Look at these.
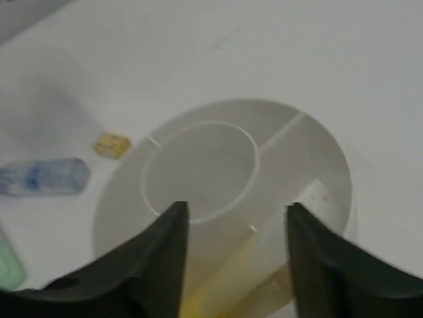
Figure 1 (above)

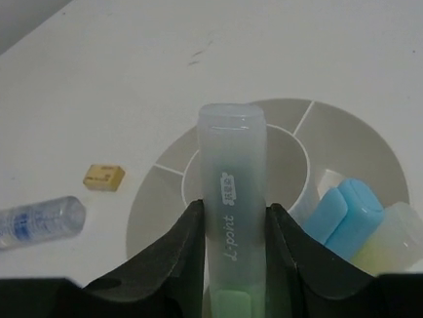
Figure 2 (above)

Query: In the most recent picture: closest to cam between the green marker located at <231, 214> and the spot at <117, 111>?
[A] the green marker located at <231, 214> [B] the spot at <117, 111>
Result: [A] the green marker located at <231, 214>
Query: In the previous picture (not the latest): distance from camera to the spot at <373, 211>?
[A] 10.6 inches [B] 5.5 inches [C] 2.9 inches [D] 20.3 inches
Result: [A] 10.6 inches
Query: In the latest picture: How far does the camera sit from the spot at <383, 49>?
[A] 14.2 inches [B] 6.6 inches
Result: [A] 14.2 inches
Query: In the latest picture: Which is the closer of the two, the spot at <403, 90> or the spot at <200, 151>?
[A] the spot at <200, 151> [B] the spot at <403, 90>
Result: [A] the spot at <200, 151>
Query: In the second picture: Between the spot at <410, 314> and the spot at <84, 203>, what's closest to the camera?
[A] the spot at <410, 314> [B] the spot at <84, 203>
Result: [A] the spot at <410, 314>
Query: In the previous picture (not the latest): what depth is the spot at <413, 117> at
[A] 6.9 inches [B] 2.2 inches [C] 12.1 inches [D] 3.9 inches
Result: [C] 12.1 inches
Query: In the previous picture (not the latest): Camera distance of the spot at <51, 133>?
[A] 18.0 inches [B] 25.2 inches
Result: [A] 18.0 inches
